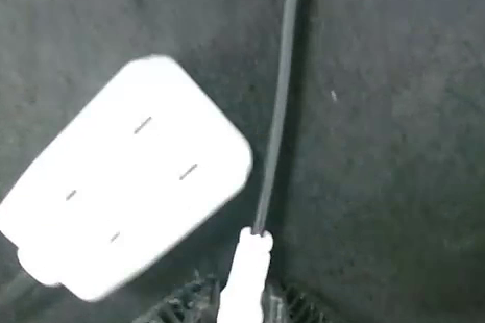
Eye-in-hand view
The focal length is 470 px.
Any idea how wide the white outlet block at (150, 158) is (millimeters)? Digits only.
33
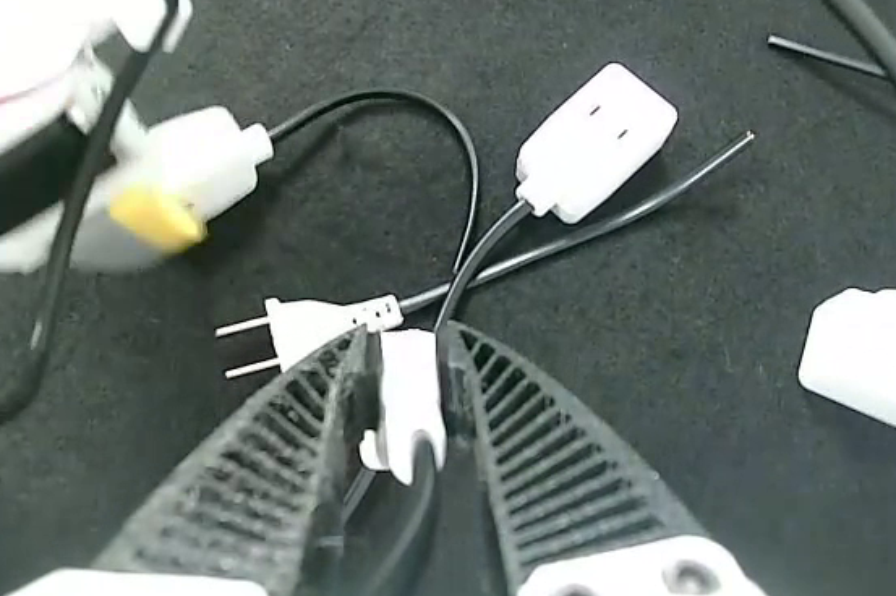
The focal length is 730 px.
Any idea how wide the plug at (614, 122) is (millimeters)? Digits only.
32
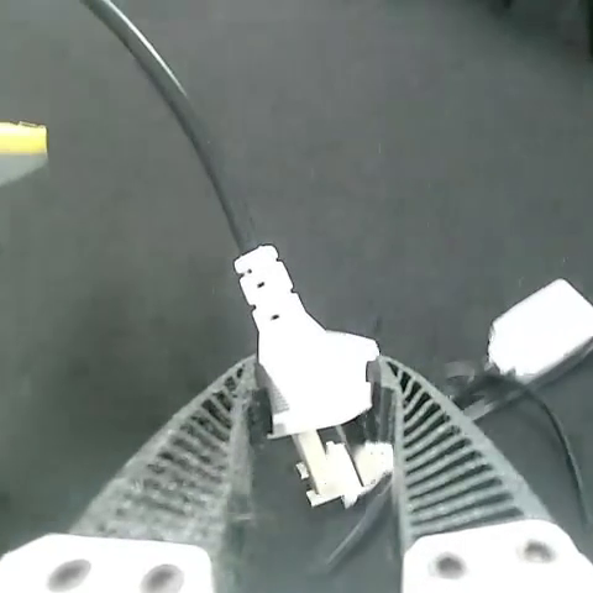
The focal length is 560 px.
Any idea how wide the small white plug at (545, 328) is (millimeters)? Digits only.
35
